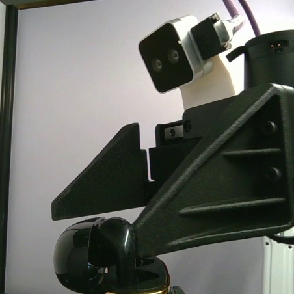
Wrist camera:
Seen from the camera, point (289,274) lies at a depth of 18 inches.
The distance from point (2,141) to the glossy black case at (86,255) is 36 inches.
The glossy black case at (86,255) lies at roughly 3 inches from the camera.
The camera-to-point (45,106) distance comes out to 35 inches.
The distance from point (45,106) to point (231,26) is 32 inches.
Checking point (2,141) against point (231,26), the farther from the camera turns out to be point (2,141).
